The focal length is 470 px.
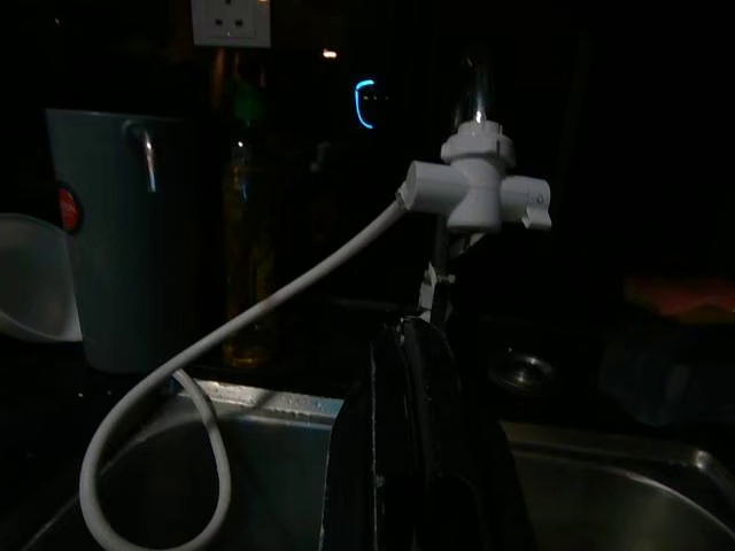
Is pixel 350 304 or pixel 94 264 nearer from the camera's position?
pixel 94 264

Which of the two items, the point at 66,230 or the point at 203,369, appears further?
the point at 203,369

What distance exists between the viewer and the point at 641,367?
42.7 cm

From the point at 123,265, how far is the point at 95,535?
0.670 feet

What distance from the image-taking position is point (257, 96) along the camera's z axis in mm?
416

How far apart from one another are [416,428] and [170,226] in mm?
383

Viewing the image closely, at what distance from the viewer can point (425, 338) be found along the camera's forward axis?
8.9 cm

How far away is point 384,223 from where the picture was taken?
31.5cm

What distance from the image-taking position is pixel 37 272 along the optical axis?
0.491 meters

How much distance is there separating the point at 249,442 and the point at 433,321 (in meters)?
0.208

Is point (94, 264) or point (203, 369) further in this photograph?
point (203, 369)

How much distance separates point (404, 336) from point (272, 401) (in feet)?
1.253

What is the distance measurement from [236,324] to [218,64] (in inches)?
10.61

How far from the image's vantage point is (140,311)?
0.411 m

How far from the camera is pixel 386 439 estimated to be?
69 mm

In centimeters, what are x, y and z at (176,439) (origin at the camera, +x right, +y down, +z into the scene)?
(-17.1, 15.3, 40.8)

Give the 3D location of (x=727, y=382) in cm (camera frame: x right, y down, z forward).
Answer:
(32.5, 10.5, 41.2)

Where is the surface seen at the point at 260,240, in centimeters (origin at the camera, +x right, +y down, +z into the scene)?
(-10.0, -2.5, 42.7)

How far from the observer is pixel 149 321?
417 millimetres

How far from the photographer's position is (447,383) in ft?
0.256

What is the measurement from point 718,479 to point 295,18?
565 millimetres
